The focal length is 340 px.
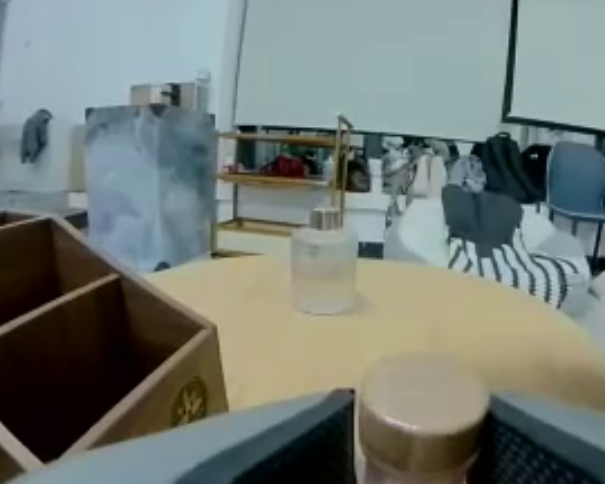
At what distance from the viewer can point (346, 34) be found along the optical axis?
1912 mm

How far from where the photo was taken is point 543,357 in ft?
0.725

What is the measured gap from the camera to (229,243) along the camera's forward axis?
1895mm

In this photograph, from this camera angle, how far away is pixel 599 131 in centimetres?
154.7

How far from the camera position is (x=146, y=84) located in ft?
7.039

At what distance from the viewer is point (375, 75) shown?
1.927 meters

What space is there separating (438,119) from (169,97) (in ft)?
5.396

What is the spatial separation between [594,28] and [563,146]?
3.020ft

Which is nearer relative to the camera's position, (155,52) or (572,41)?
(572,41)

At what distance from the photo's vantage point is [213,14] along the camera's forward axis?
193.2 cm

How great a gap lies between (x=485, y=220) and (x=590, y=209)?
71.9cm

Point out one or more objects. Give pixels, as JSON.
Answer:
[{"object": "clear glass jar", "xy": [323, 265]}]

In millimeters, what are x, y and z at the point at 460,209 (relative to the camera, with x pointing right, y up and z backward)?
(795, 166, -1583)

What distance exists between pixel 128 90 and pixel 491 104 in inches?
94.44

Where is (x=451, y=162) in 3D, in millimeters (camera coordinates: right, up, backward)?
(872, 484, -1844)

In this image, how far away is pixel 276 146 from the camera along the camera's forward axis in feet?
7.769

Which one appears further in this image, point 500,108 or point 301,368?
point 500,108
